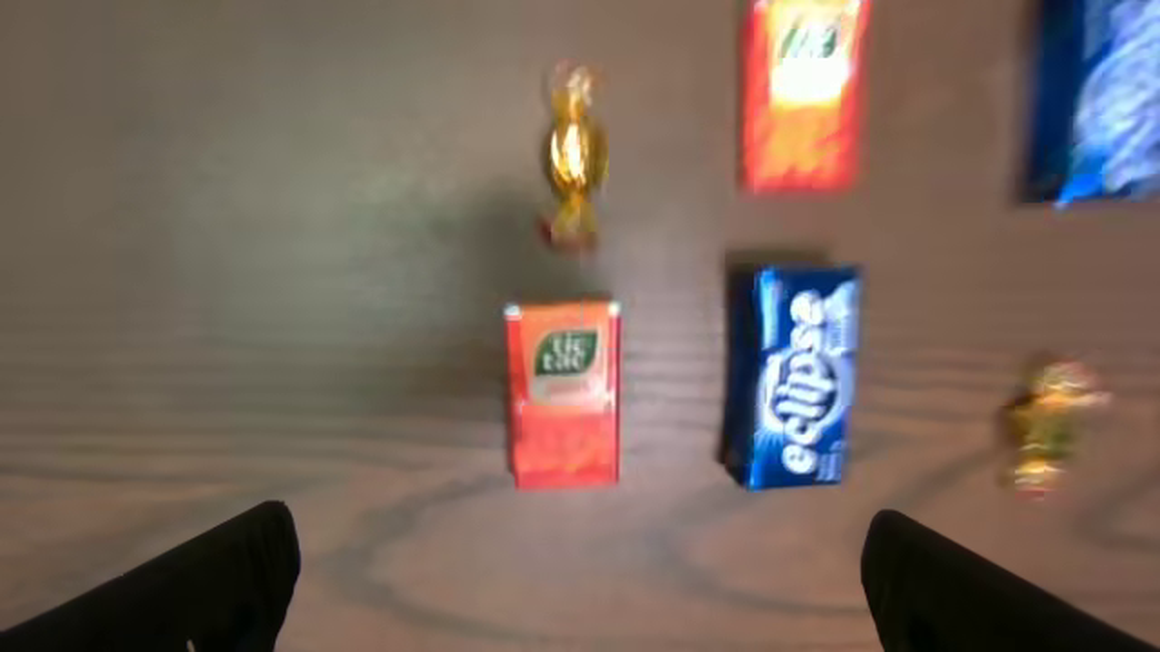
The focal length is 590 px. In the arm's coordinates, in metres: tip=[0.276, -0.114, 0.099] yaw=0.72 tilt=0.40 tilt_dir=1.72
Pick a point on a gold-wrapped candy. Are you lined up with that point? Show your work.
Gold-wrapped candy: pixel (577, 145)
Where the gripper would land: (520, 400)
Error right in the image ≈ 0.018 m
Error up in the image ≈ 0.081 m
Image right, in the arm's axes = (cos(yaw), sin(yaw)) = (cos(0.72), sin(0.72)) = (0.752, 0.659)
Image up, in the arm's axes = (-sin(yaw), cos(yaw)) = (-0.659, 0.752)
Move = error right × image right + error up × image up = 0.018 × (0.752, 0.659) + 0.081 × (-0.659, 0.752) = (-0.040, 0.073) m
Goal = tip + move = (0.276, -0.114) + (-0.040, 0.073) = (0.236, -0.041) m
Length of the move = √((-0.040)² + 0.073²) = 0.083 m
Lined up (within 0.02 m)? 0.083 ≥ 0.02, so no
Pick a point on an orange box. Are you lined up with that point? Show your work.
Orange box: pixel (566, 334)
Where the gripper would land: (520, 400)
Error right in the image ≈ 0.014 m
Error up in the image ≈ 0.021 m
Image right, in the arm's axes = (cos(yaw), sin(yaw)) = (cos(0.72), sin(0.72)) = (0.752, 0.659)
Image up, in the arm's axes = (-sin(yaw), cos(yaw)) = (-0.659, 0.752)
Move = error right × image right + error up × image up = 0.014 × (0.752, 0.659) + 0.021 × (-0.659, 0.752) = (-0.003, 0.025) m
Goal = tip + move = (0.276, -0.114) + (-0.003, 0.025) = (0.273, -0.089) m
Length of the move = √((-0.003)² + 0.025²) = 0.025 m
Lined up (within 0.02 m)? 0.025 ≥ 0.02, so no
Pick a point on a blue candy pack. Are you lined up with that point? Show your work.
Blue candy pack: pixel (791, 301)
Where the gripper would land: (520, 400)
Error right in the image ≈ 0.084 m
Error up in the image ≈ 0.032 m
Image right, in the arm's axes = (cos(yaw), sin(yaw)) = (cos(0.72), sin(0.72)) = (0.752, 0.659)
Image up, in the arm's axes = (-sin(yaw), cos(yaw)) = (-0.659, 0.752)
Move = error right × image right + error up × image up = 0.084 × (0.752, 0.659) + 0.032 × (-0.659, 0.752) = (0.042, 0.079) m
Goal = tip + move = (0.276, -0.114) + (0.042, 0.079) = (0.318, -0.035) m
Length of the move = √(0.042² + 0.079²) = 0.089 m
Lined up (within 0.02 m)? 0.089 ≥ 0.02, so no
